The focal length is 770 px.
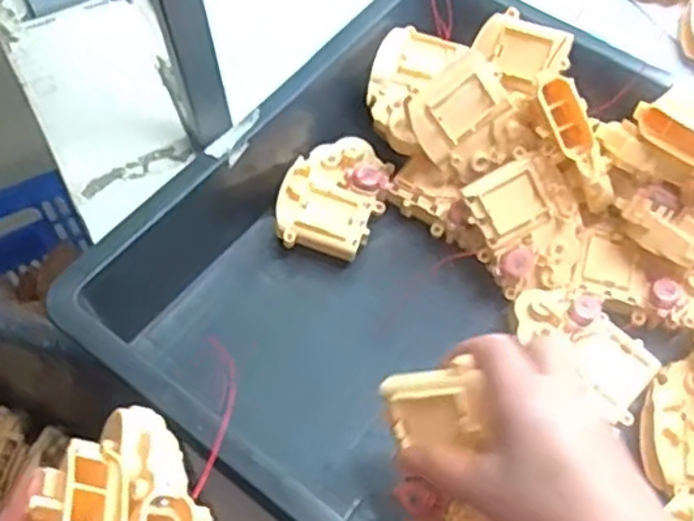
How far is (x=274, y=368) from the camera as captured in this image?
0.531m

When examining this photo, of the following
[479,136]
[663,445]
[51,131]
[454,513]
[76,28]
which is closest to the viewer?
[454,513]

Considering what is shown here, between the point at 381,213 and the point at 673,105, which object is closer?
the point at 673,105

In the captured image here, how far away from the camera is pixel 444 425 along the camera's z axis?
0.406 metres

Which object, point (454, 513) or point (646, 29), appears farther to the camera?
point (646, 29)

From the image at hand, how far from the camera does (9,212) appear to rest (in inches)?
40.99

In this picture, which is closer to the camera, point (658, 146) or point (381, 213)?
point (658, 146)

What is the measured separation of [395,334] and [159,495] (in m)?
0.280

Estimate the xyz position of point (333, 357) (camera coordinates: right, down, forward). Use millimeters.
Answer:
(-10, 67, 538)

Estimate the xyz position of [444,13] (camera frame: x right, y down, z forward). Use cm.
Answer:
(7.7, -19.5, 61.3)

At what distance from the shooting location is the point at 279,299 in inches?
21.82

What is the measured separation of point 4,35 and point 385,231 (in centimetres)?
39.1

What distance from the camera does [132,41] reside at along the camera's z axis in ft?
2.294

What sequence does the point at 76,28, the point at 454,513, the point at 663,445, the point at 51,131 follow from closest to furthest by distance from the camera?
the point at 454,513
the point at 663,445
the point at 51,131
the point at 76,28

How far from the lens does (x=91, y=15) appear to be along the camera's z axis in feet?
2.324

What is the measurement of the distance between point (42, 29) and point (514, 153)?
1.447ft

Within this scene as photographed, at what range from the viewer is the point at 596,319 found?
0.527 metres

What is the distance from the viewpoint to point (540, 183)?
53.4 centimetres

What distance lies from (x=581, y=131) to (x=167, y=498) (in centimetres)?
36.6

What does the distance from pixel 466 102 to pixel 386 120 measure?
70 mm

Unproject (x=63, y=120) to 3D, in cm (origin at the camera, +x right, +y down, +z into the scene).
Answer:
(-24.0, -11.8, 64.8)

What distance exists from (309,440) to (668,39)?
49.2 cm

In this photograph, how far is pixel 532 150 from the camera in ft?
1.790
